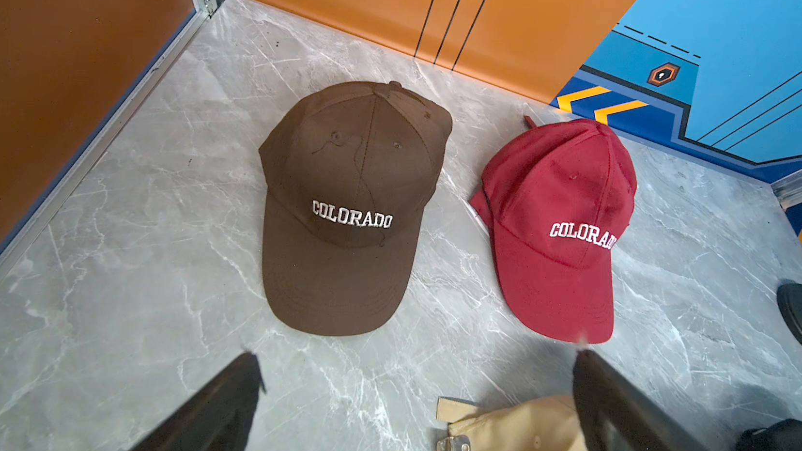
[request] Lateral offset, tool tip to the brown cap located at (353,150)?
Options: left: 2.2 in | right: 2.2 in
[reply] left: 2.2 in
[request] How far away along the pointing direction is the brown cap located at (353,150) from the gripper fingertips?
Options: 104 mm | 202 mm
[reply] 202 mm
